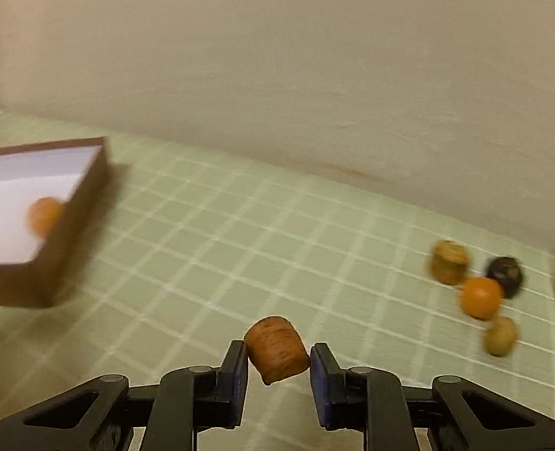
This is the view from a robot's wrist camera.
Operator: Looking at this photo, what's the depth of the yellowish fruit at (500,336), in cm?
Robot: 24.3
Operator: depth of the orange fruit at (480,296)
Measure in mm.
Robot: 271
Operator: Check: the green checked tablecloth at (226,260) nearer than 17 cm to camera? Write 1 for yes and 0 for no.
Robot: 0
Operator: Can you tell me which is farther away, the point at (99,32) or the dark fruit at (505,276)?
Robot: point at (99,32)
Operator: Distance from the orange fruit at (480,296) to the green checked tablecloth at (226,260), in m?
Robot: 0.200
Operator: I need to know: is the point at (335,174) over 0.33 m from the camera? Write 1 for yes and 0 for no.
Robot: 1
